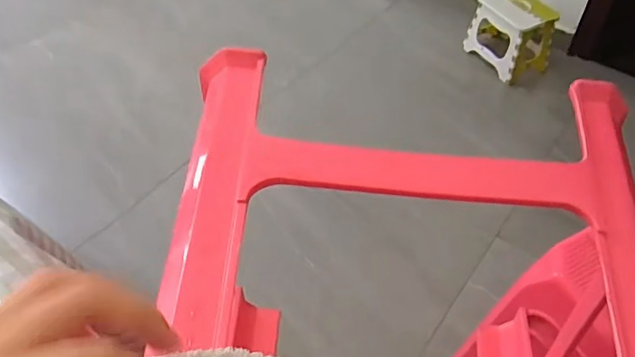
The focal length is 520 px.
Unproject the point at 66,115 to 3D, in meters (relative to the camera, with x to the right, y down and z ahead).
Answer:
(-0.674, -0.165, 1.537)

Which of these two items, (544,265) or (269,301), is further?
(269,301)

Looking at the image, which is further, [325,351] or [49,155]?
[49,155]

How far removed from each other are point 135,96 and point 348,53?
0.661m

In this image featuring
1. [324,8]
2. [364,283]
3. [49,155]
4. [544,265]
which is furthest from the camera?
[324,8]

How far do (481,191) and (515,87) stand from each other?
1424mm

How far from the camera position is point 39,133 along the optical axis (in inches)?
57.66

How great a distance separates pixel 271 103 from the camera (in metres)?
1.670

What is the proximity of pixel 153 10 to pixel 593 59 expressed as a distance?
149.0cm

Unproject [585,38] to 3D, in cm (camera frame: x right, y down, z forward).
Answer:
(84.4, -44.1, 160.9)

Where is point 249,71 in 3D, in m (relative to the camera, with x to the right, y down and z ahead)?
(-0.051, -0.083, 0.428)

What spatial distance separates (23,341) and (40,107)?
1.506 meters

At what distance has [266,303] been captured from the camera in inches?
43.66

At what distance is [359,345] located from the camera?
1031 mm

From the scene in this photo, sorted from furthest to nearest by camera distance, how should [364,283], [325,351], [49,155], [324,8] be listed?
[324,8]
[49,155]
[364,283]
[325,351]

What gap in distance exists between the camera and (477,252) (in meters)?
1.242

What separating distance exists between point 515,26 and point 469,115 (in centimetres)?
28.6

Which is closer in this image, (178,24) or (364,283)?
(364,283)

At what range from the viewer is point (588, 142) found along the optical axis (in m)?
0.371

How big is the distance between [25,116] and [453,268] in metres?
1.178

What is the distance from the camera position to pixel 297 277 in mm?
1185

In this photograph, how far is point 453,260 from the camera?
1.238 meters

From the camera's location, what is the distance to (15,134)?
1.437 m
